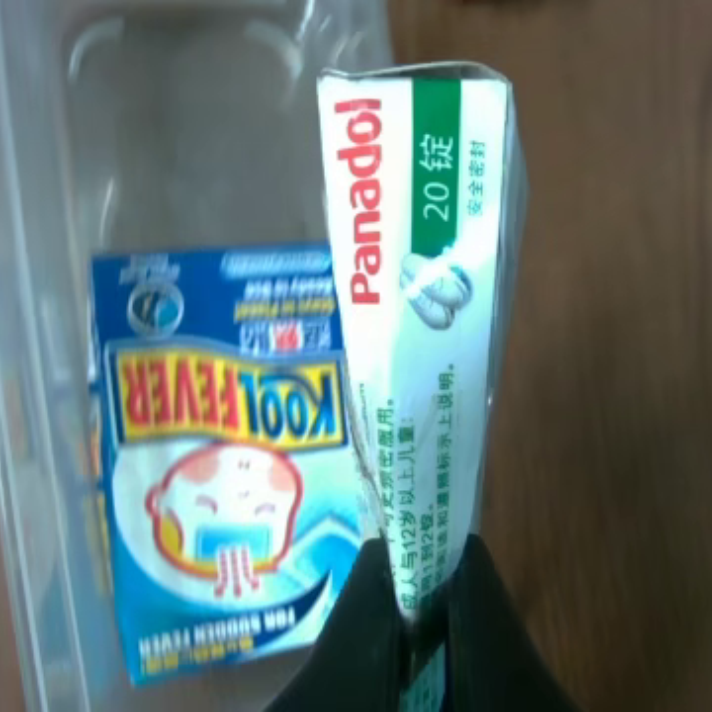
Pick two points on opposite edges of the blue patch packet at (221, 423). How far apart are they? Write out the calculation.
Physical size ≈ 17.1 cm
Edges: (202, 252), (248, 659)
Size in pixels = √((248 − 202)² + (659 − 252)²) = 410 px
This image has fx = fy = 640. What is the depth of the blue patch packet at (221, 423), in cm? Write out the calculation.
Depth = focal length × physical size ÷ size in pixels = 640 × 17.1 ÷ 410 = 26.7 cm
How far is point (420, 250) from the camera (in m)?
0.071
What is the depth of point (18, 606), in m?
0.271
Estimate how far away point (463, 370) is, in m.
0.074
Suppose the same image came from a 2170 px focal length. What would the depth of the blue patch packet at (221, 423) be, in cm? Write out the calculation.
Depth = focal length × physical size ÷ size in pixels = 2170 × 17.1 ÷ 410 = 90.5 cm
